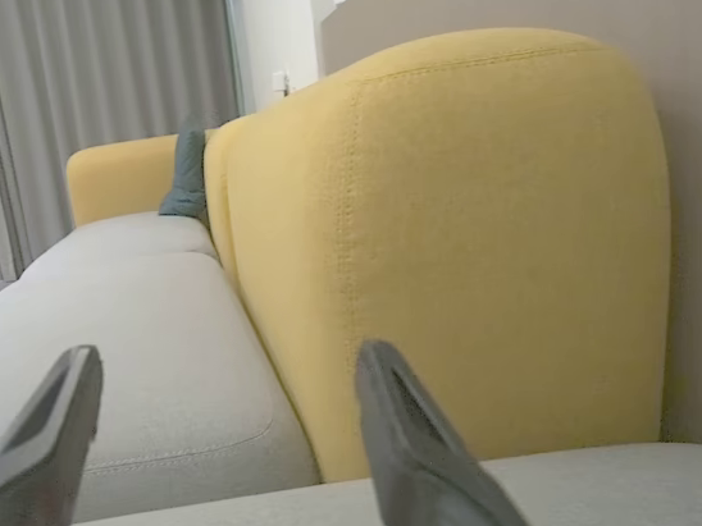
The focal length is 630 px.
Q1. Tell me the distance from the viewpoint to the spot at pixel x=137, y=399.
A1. 2.1 ft

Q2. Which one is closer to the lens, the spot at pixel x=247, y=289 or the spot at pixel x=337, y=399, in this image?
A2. The spot at pixel x=337, y=399

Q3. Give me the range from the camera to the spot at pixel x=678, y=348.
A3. 2.1 ft

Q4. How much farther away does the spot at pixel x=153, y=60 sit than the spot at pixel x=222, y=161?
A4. 6.0 ft

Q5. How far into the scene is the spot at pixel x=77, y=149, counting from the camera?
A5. 11.4 ft

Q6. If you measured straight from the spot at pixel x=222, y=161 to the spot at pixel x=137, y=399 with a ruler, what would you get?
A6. 3.8 ft

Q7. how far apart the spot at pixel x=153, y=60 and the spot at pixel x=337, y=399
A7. 11.2 ft

